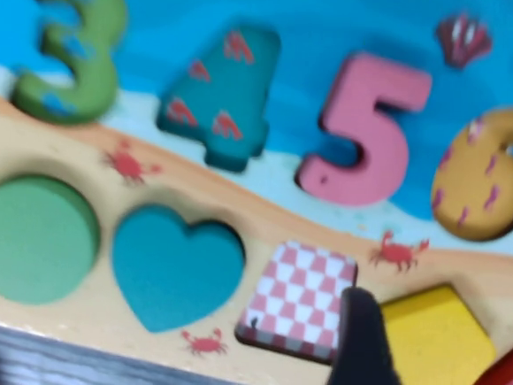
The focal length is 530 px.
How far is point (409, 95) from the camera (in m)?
0.116
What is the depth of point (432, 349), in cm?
13.5
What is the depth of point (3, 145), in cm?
11.8
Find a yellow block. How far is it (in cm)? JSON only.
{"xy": [440, 345], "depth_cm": 13.5}
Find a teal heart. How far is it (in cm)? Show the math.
Position in the image: (179, 270)
Endpoints: (120, 288), (232, 232)
Size in pixels = √((232 - 120)² + (288 - 232)²) = 125 px
Real size ≈ 2.8 cm
Depth = focal length · real size / size in pixels = 530 · 2.8 / 125 = 11.9 cm
